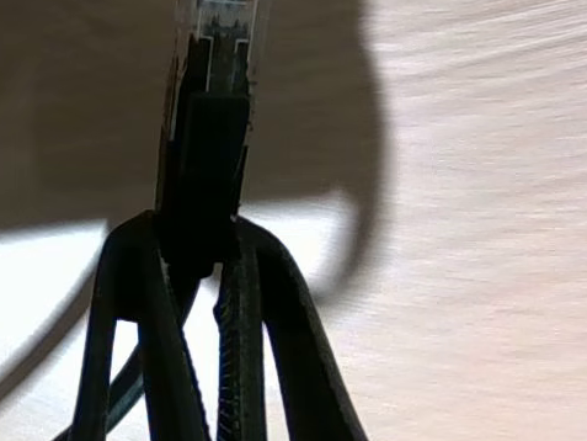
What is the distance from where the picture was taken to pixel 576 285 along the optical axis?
0.171m

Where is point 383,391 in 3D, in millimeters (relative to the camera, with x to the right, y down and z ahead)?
(17, 35, 169)

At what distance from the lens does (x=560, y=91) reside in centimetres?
15.2

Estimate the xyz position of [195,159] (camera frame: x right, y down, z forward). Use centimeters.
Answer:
(-1.4, -0.9, 11.3)

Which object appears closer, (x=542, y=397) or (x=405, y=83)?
(x=405, y=83)

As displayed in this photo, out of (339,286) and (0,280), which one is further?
(339,286)

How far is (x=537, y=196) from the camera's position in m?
0.160

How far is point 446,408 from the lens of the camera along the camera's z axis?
175 mm

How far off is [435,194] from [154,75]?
0.184 ft

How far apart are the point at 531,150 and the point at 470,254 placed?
2.1 centimetres

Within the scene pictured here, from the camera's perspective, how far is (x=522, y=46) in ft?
0.481

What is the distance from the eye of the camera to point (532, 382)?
17.9 centimetres

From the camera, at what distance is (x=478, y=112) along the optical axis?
0.149 metres

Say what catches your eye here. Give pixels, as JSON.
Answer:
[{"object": "clear connector", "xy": [219, 27]}]

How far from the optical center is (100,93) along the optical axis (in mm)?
128

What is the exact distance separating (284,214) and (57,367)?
5.1cm

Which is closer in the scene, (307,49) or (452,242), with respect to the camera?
(307,49)

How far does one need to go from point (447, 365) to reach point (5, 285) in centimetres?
9.0
